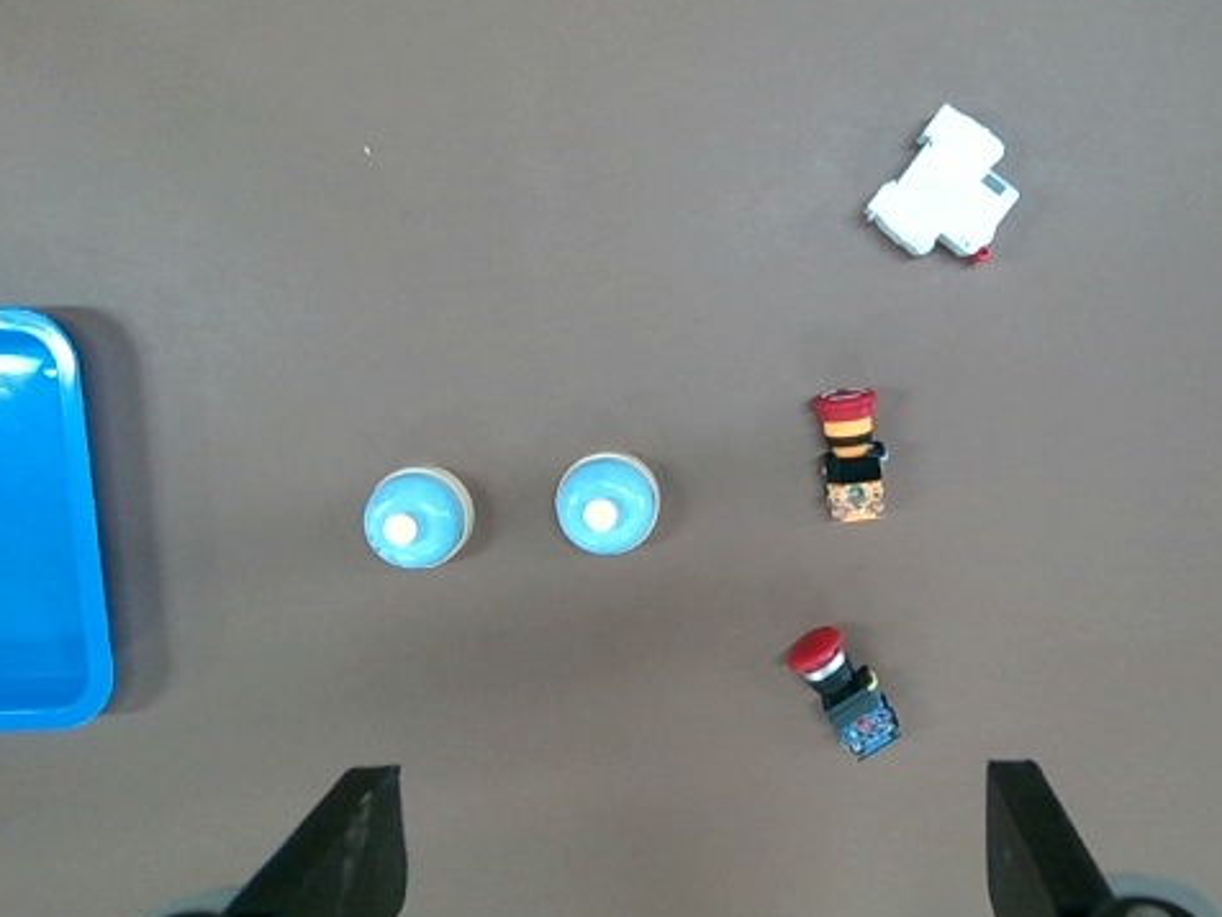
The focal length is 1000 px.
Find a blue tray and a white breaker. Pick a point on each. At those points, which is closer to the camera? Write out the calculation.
Blue tray: at (11, 522), depth: about 63.2 cm
White breaker: at (940, 183), depth: about 56.6 cm
Compare the depths: 56.6 < 63.2
Closer: white breaker
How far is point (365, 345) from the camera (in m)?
0.617
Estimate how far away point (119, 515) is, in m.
0.633
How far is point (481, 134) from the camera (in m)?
0.600
